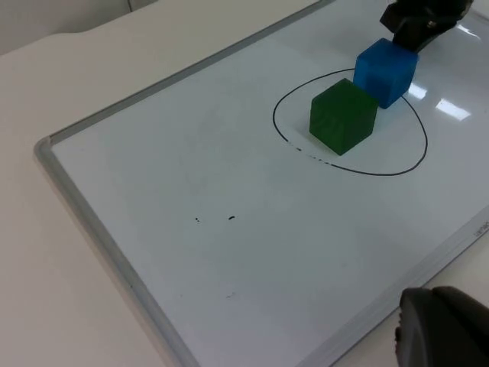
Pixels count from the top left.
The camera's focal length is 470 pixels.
Query: More than 6 inches wide: is that true of the green cube at (343, 117)? Yes or no?
Result: no
Query: distance camera the blue cube at (386, 69)
In inches, please. A rough figure will do. Tell me briefly.
Result: Along the camera's viewing axis, the blue cube at (386, 69) is 20 inches out.
